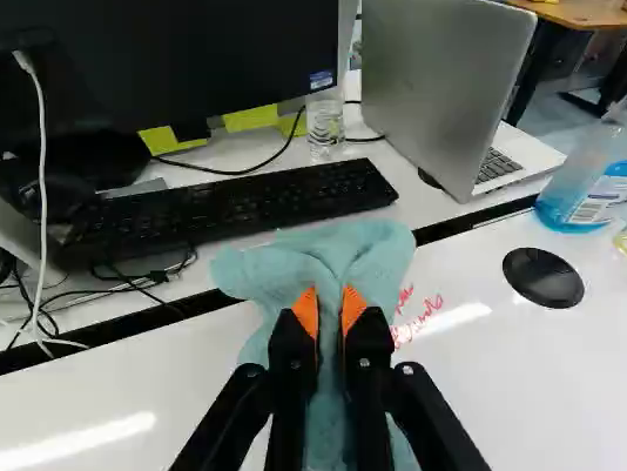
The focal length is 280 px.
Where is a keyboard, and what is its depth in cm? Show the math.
Position in the image: (238, 208)
Edge pixels: (73, 237), (389, 184)
Size in pixels = √((389 − 73)² + (237 − 184)²) = 320 px
True size ≈ 42.5 cm
Distance from the camera = focal length × true size / size in pixels = 280 × 42.5 / 320 = 37.2 cm
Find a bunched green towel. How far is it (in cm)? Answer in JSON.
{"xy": [359, 266], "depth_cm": 17.7}
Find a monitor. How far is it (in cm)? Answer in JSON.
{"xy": [179, 29], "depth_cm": 26.6}
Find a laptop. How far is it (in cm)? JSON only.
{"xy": [442, 76], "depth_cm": 35.8}
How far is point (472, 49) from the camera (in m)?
0.31
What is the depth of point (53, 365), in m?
0.28
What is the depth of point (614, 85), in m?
2.19
